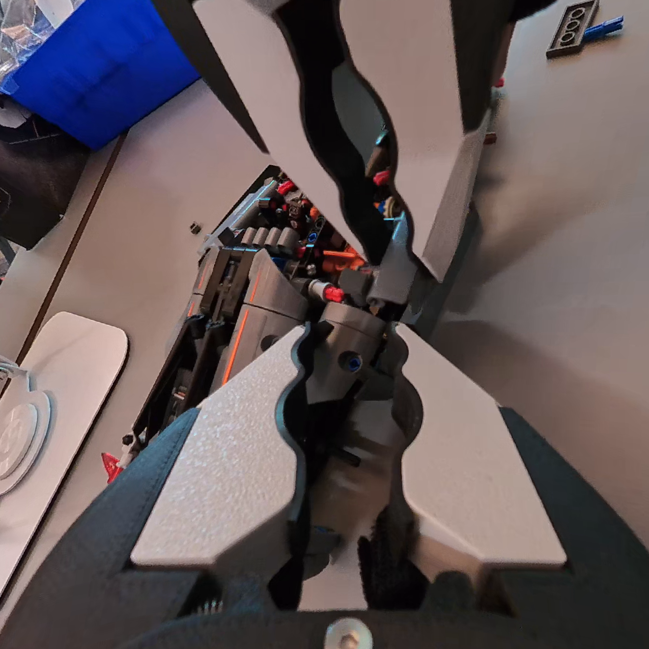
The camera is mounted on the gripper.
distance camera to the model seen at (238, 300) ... 6.1 in
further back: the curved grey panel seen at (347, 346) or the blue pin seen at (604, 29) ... The blue pin
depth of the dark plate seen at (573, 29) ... 8.3 in
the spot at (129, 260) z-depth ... 15.0 in
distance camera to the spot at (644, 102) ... 6.8 in
